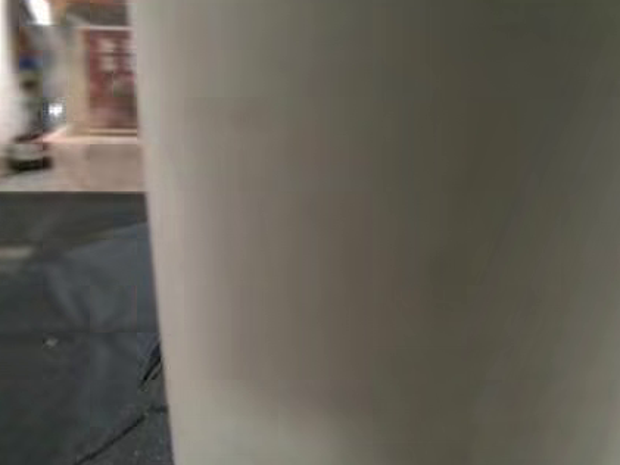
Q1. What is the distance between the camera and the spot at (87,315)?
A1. Depth: 49.1 cm.

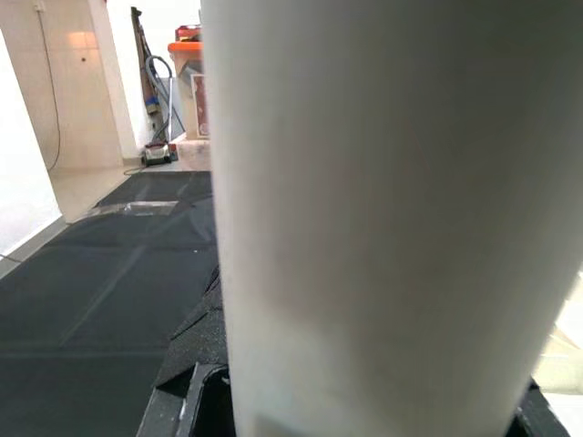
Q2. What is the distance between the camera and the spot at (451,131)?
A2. Depth: 4.0 cm.

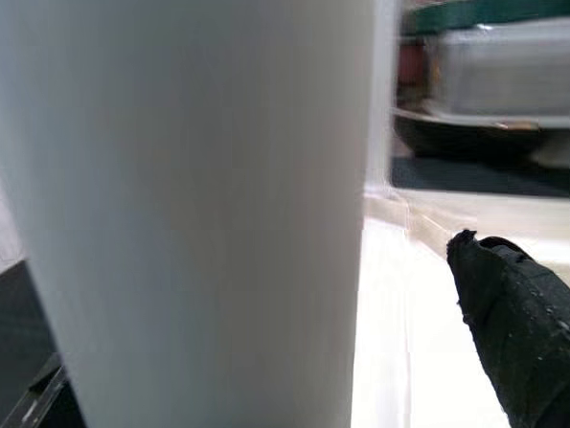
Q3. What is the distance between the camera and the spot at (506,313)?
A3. Depth: 7.2 cm.

